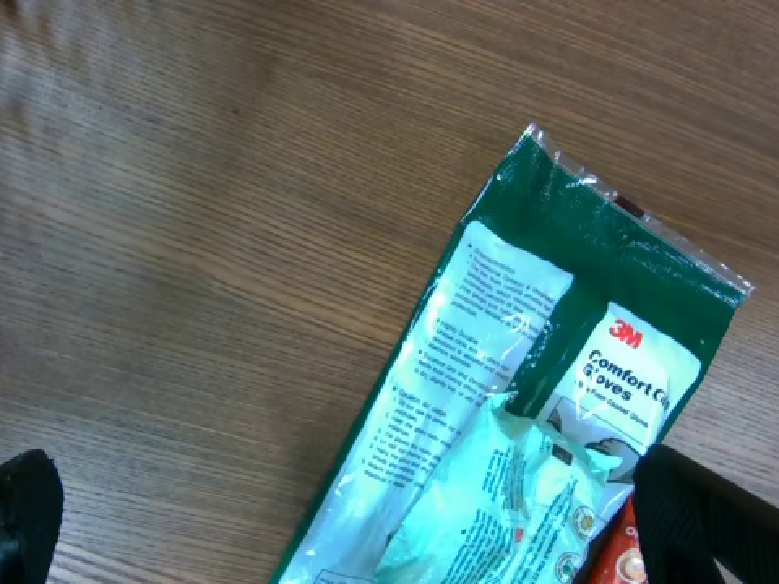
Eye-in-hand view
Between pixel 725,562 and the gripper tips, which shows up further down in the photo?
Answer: In the photo, pixel 725,562 appears further down.
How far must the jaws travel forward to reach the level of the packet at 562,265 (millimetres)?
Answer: Estimated 140 millimetres.
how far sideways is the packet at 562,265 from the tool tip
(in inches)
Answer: It comes to 3.5 inches to the right.
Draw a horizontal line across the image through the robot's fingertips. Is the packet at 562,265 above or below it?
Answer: The packet at 562,265 appears above the robot's fingertips in the image.
